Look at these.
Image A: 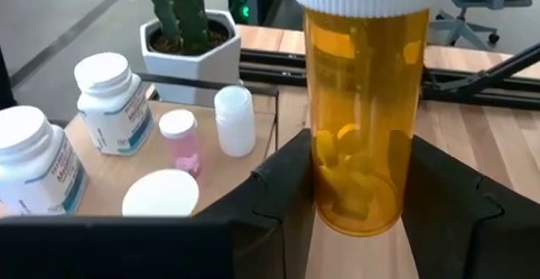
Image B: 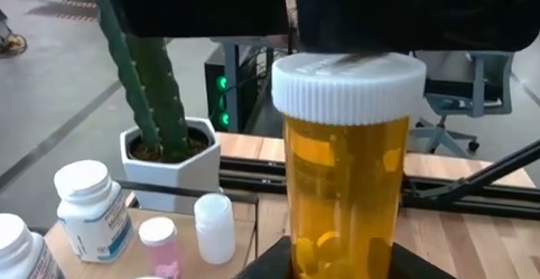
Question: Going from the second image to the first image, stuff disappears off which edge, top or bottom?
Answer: Top.

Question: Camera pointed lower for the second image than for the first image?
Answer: No.

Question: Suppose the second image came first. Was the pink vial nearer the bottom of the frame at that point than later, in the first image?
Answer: Yes.

